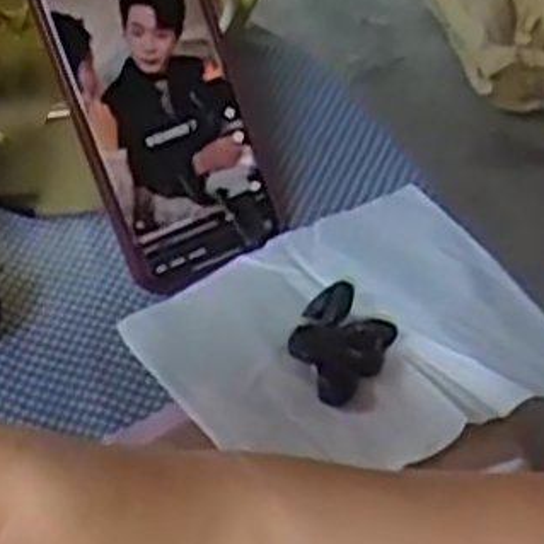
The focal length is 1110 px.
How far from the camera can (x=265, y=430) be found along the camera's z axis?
429 mm

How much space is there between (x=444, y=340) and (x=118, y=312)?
14.3cm

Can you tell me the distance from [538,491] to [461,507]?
0.103ft

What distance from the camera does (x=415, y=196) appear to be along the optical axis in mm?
539

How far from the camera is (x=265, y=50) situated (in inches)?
25.67

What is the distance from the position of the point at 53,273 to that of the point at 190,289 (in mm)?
71

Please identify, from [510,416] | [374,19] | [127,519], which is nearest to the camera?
[127,519]

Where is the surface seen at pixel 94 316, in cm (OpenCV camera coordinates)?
(-7.9, 2.0, 49.2)

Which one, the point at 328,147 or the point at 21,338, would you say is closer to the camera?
the point at 21,338

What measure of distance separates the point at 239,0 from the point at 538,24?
176.0cm

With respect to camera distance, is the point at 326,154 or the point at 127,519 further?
the point at 326,154

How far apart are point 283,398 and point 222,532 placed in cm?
17.5

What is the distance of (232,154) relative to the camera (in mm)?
508

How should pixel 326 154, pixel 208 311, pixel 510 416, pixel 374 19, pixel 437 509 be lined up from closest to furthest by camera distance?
pixel 437 509, pixel 510 416, pixel 208 311, pixel 326 154, pixel 374 19

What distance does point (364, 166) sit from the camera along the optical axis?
0.580 meters

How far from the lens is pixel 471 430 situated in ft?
1.393

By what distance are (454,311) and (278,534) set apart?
0.218 metres

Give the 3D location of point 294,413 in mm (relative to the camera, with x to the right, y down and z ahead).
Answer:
(8, 55, 435)

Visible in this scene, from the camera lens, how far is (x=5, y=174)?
21.20 inches

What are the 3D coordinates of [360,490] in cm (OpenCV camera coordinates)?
(2.4, 6.0, 30.6)

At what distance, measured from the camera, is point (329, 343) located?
1.455 feet

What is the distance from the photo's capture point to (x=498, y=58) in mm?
1974

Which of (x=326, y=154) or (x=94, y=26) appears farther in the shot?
(x=326, y=154)
